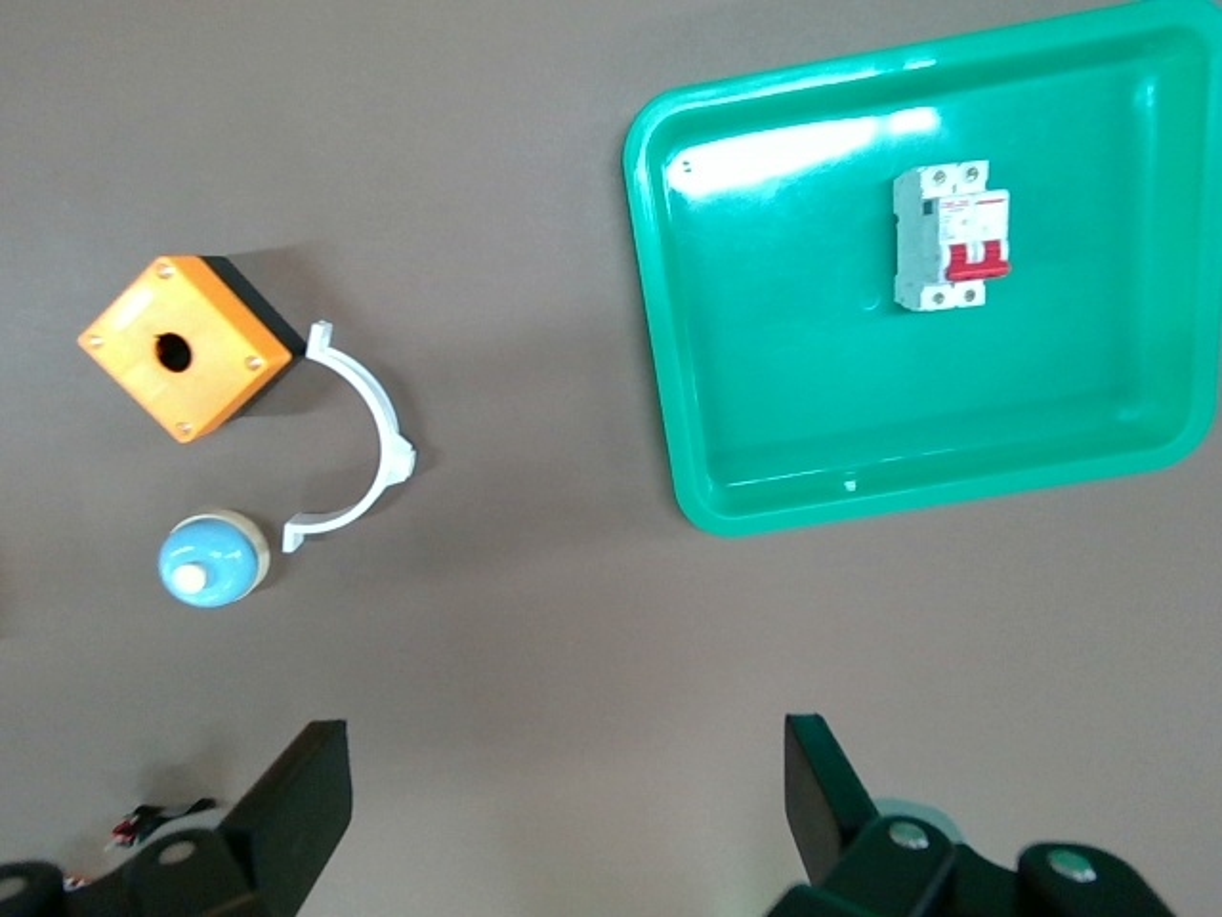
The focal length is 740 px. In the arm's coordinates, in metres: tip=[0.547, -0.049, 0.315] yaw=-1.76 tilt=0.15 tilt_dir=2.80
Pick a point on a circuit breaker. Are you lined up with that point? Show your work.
Circuit breaker: pixel (951, 224)
Going straight down, the gripper lands at: (604, 421)
Offset right in the picture: about 0.184 m
Offset up in the picture: about 0.116 m
Picture right, in the arm's axes = (cos(yaw), sin(yaw)) = (cos(-1.76), sin(-1.76)) = (-0.188, -0.982)
Picture up, in the arm's axes = (-sin(yaw), cos(yaw)) = (0.982, -0.188)
Move = offset right * picture right + offset up * picture up = 0.184 * (-0.188, -0.982) + 0.116 * (0.982, -0.188) = (0.079, -0.202) m
New position = tip + move = (0.547, -0.049) + (0.079, -0.202) = (0.626, -0.251) m
Length of the move = sqrt(0.079^2 + (-0.202)^2) = 0.217 m
Lined up (within 0.02 m)? 0.217 >= 0.02, so no
